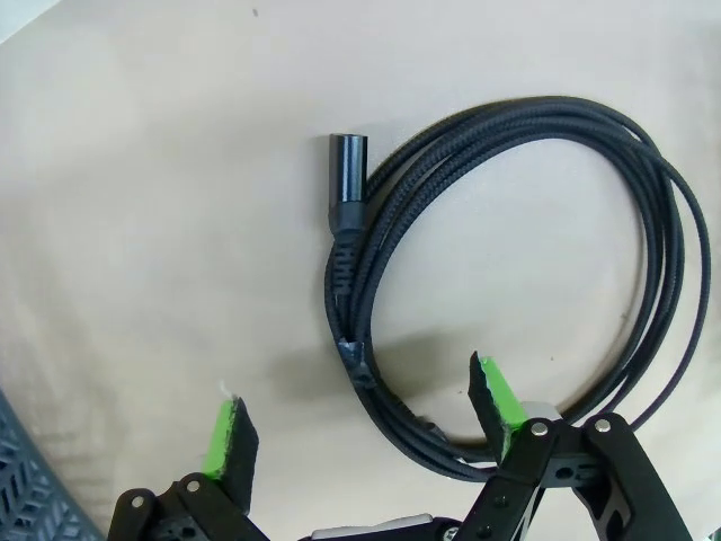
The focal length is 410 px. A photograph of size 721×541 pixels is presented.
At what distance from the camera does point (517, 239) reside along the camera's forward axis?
155 mm

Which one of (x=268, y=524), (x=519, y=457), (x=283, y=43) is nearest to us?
(x=519, y=457)

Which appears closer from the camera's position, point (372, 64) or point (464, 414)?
point (372, 64)

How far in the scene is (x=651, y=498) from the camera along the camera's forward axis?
0.210 ft

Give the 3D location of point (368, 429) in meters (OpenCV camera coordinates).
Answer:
(0.003, 0.070, 0.178)

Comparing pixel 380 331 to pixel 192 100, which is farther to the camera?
pixel 380 331

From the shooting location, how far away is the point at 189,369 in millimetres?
160

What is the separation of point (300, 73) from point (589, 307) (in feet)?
0.514

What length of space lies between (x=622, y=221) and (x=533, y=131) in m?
0.064

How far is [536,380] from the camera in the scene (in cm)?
17.8

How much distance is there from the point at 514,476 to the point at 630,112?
0.508 ft

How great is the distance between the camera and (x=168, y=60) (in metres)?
0.121

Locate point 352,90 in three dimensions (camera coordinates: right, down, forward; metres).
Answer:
(-0.003, -0.064, 0.132)

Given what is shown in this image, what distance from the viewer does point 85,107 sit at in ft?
0.401

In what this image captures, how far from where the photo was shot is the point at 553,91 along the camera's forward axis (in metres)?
0.136

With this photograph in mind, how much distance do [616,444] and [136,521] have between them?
4.65 inches

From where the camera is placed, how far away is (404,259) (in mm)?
153
